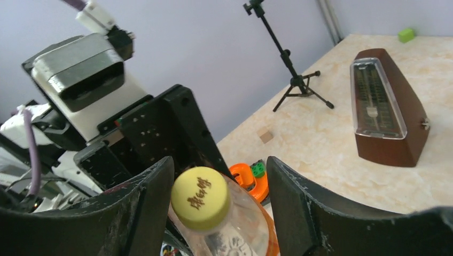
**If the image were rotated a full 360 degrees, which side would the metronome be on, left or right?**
right

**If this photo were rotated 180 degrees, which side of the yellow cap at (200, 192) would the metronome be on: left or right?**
left

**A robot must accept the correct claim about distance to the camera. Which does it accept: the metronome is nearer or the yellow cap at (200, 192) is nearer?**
the yellow cap is nearer

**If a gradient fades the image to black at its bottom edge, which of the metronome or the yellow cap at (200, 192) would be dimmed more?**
the yellow cap

